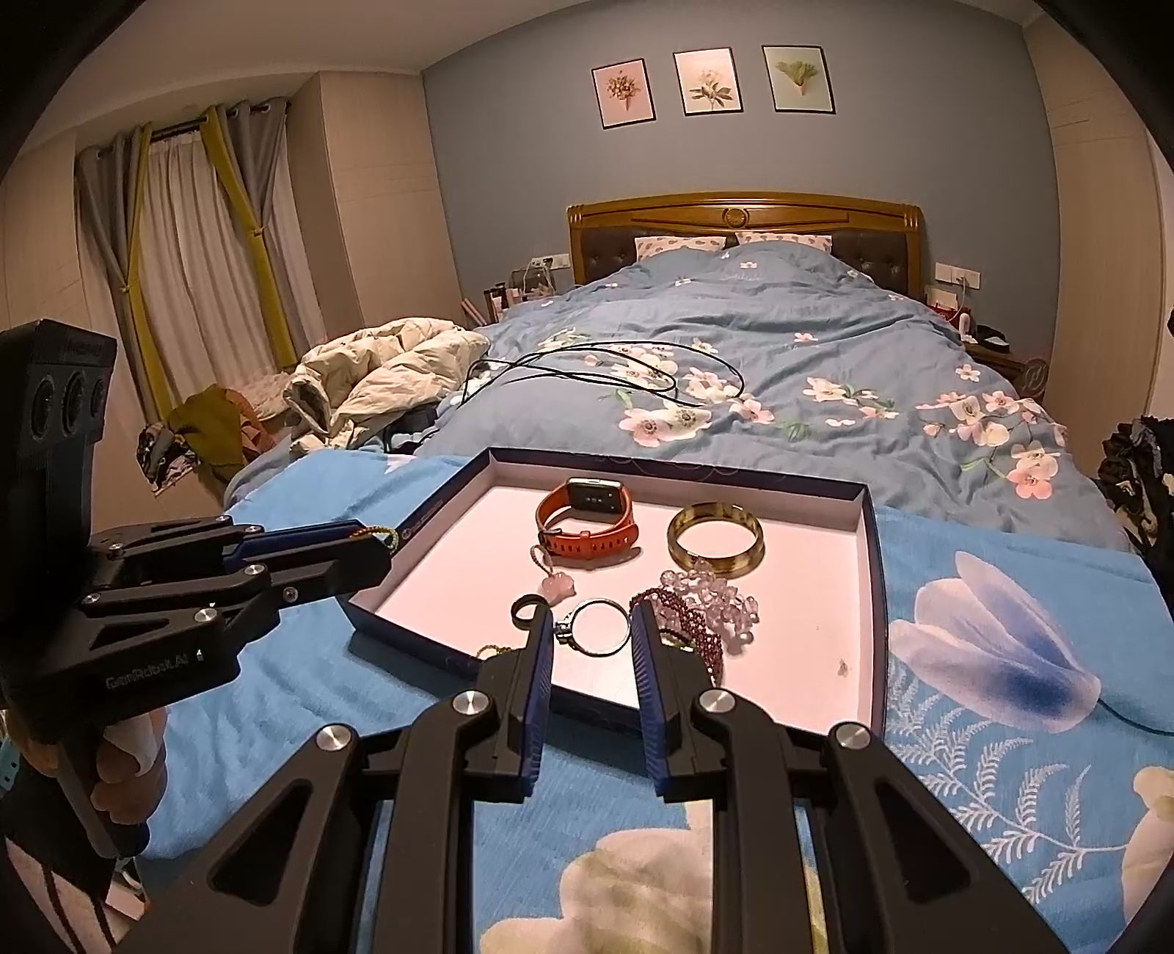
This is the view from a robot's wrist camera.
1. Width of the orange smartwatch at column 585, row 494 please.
6.8 cm
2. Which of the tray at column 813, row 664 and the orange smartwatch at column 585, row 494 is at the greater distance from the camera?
the orange smartwatch
